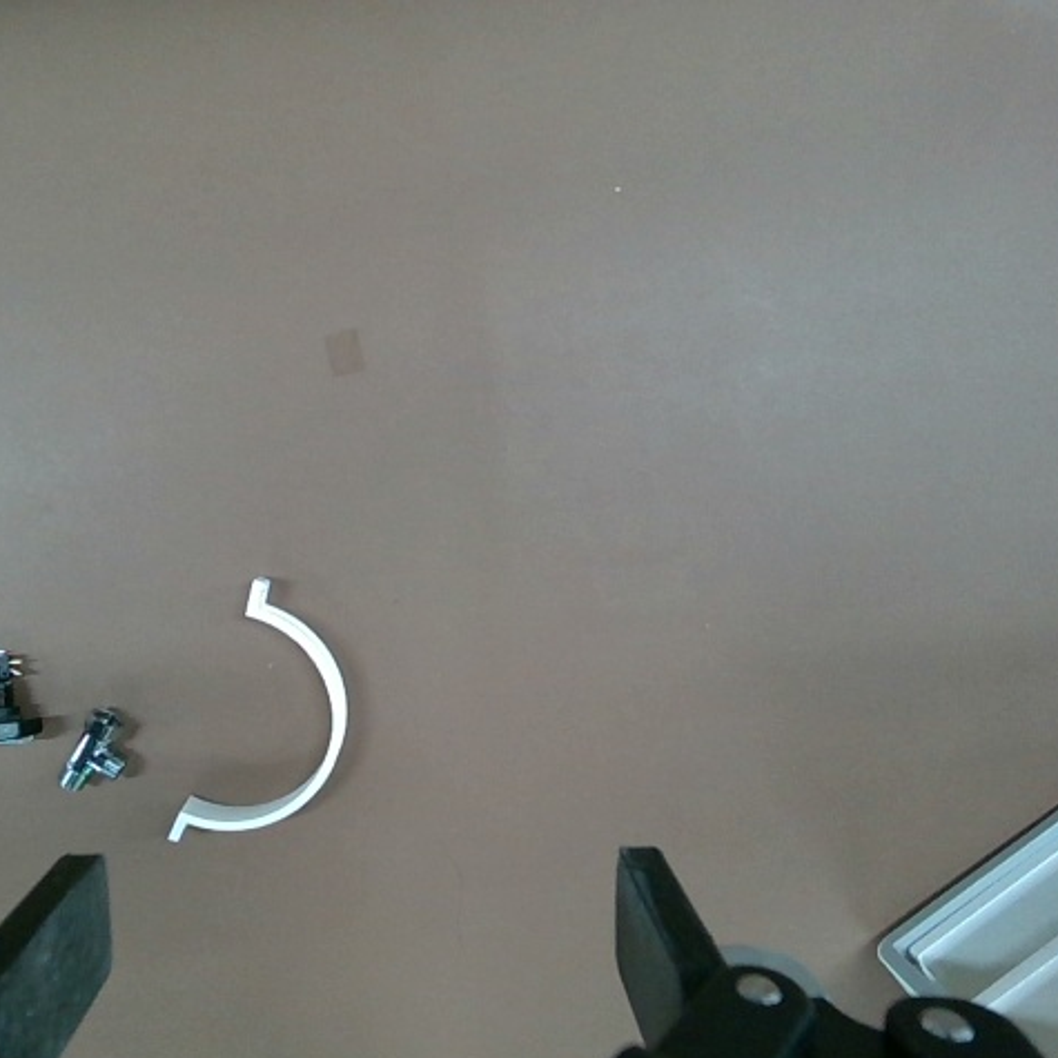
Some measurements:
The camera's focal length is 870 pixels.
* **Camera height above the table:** 23.7 inches
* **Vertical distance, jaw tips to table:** 17.5 inches
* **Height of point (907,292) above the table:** 0.0 inches
